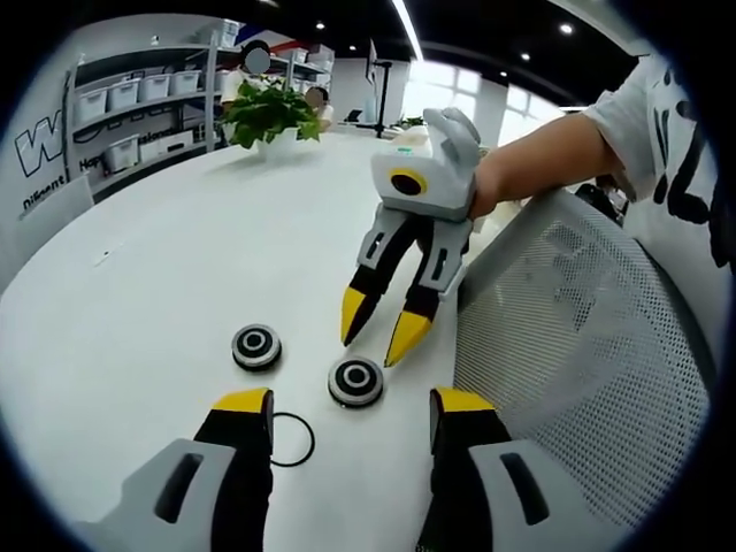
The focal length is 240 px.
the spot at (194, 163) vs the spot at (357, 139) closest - the spot at (194, 163)
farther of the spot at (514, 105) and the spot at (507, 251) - the spot at (514, 105)
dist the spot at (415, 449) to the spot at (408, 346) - 8.2cm
